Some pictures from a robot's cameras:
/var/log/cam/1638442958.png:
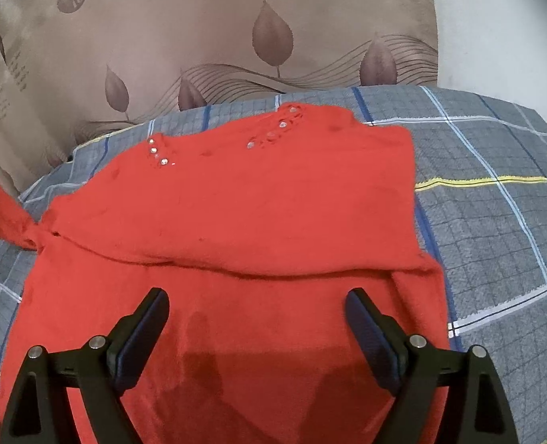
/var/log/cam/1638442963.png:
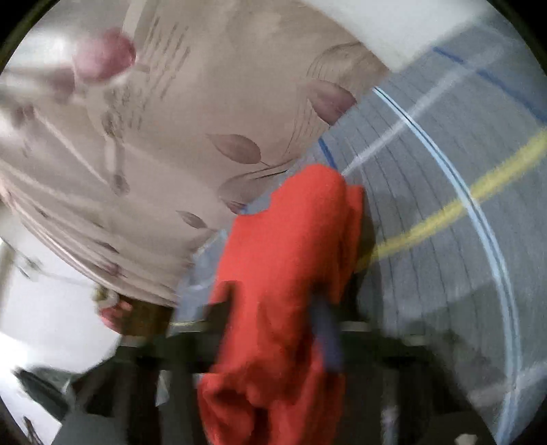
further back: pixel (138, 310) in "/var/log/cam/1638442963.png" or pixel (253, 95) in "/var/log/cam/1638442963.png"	Pixel (138, 310) in "/var/log/cam/1638442963.png".
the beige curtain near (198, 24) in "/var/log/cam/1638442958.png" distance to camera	23.0 cm.
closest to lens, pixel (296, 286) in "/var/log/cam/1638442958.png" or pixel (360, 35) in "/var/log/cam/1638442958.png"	Pixel (296, 286) in "/var/log/cam/1638442958.png".
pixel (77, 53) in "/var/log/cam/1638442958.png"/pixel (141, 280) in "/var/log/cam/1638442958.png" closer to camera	Pixel (141, 280) in "/var/log/cam/1638442958.png".
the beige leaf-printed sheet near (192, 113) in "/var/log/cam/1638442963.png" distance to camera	24.6 cm.
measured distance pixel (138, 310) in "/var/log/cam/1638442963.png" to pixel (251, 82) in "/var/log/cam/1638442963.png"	132.7 cm.
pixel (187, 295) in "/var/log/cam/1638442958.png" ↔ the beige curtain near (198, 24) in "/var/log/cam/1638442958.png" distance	31.7 cm.
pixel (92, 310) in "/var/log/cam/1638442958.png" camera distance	14.0 cm.
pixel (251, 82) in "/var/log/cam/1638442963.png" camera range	21.6 cm.
